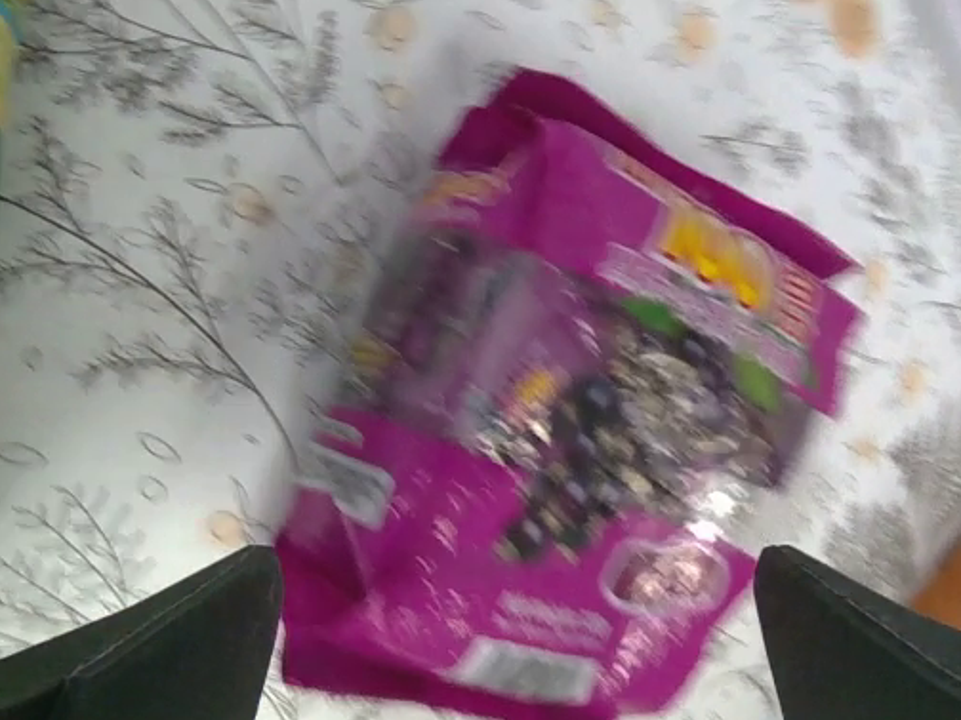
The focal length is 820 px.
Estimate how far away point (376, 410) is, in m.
0.196
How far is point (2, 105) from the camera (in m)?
0.173
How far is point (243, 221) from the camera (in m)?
0.221
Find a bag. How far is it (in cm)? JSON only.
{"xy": [593, 355], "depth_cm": 20.0}
